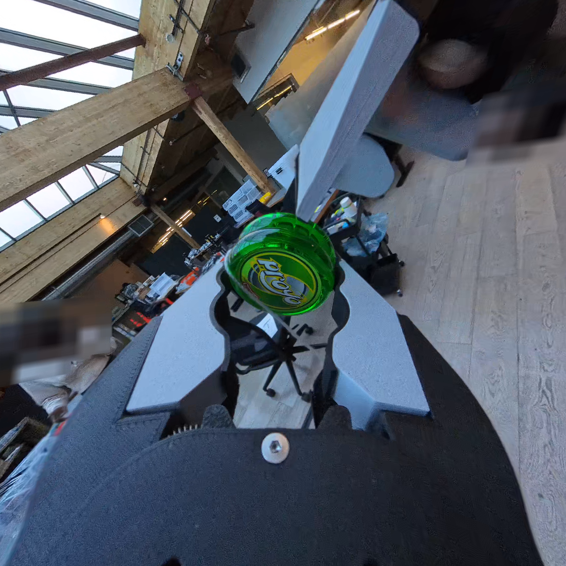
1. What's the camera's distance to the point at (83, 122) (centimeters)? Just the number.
320.6
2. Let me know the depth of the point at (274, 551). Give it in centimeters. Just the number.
3.8
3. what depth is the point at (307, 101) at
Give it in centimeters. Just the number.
465.4
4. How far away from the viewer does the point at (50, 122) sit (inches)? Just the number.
118.1
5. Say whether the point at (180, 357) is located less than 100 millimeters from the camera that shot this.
yes
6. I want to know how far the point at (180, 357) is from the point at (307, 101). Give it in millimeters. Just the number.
5838
